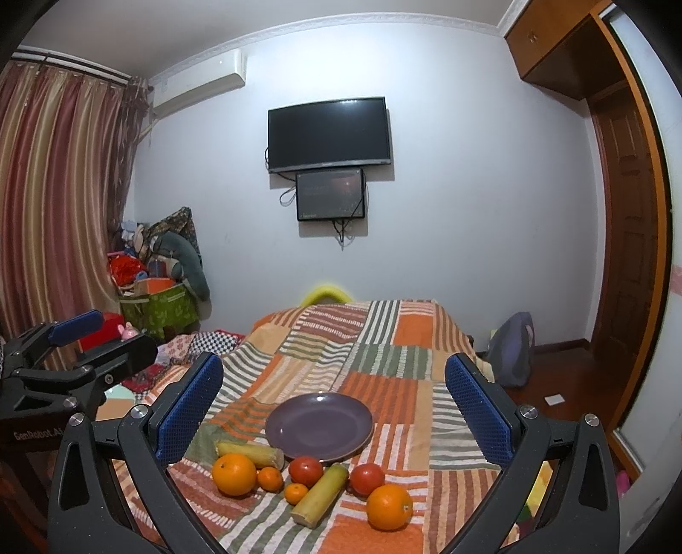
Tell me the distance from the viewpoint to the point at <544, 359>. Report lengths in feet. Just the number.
4.6
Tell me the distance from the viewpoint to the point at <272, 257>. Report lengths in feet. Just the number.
5.4
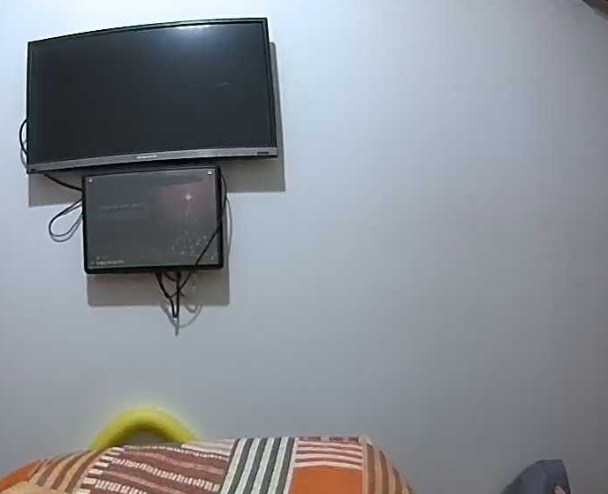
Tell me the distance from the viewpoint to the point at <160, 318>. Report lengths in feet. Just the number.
5.0
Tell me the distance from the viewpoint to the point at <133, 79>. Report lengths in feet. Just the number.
4.9
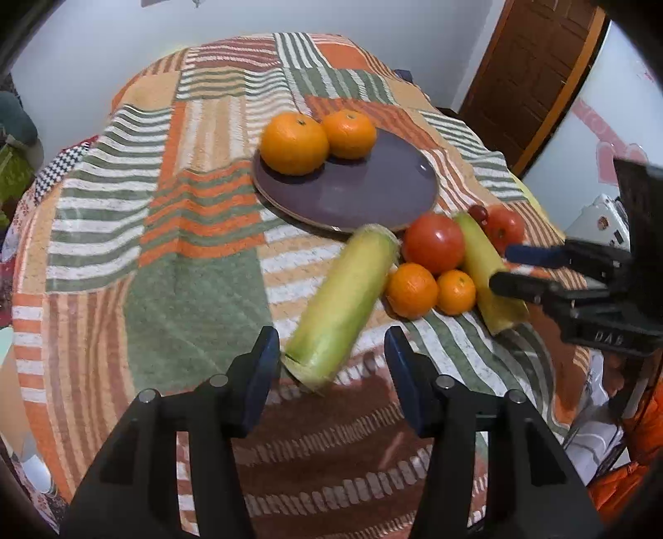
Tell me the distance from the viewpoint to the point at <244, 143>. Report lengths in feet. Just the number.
0.8
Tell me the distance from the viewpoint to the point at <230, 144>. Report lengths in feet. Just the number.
0.8
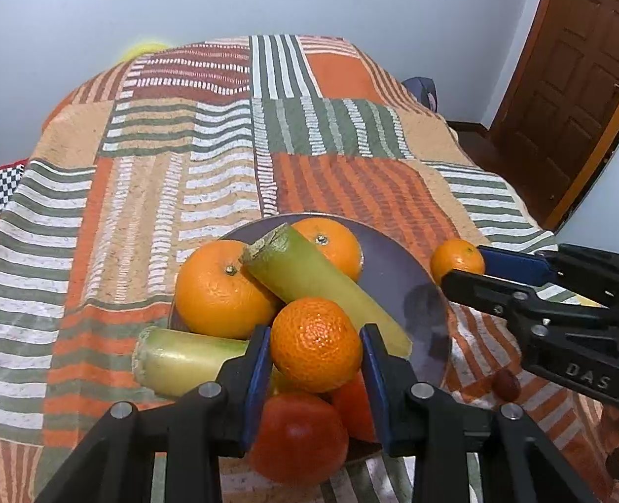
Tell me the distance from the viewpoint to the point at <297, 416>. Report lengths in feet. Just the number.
0.4
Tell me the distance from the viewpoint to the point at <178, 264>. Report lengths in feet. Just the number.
0.7
